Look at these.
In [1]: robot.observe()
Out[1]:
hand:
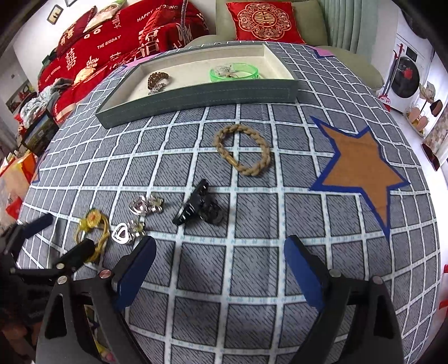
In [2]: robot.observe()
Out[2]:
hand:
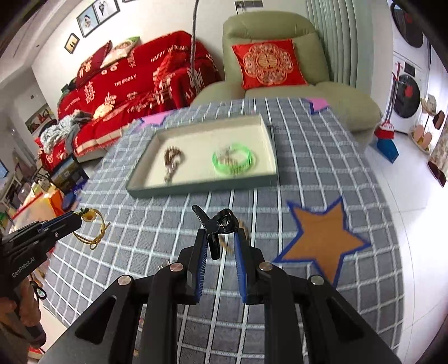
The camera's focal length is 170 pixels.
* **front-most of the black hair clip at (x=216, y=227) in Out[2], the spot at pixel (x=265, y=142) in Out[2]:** the black hair clip at (x=216, y=227) in Out[2]
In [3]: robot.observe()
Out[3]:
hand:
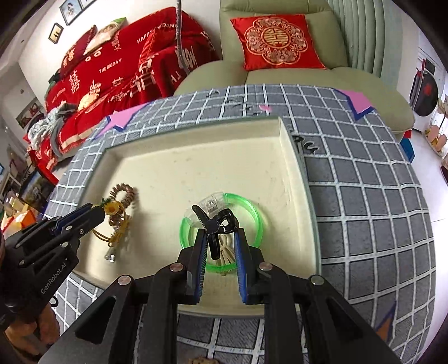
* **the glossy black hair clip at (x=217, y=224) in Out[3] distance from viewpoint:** 4.9 in
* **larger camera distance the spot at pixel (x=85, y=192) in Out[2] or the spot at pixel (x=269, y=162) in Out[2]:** the spot at pixel (x=85, y=192) in Out[2]
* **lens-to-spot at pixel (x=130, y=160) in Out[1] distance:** 6.7 in
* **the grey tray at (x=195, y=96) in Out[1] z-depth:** 7.2 in
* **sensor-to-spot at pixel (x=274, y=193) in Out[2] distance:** 10.5 in
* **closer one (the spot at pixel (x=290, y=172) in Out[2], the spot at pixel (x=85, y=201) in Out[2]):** the spot at pixel (x=290, y=172) in Out[2]
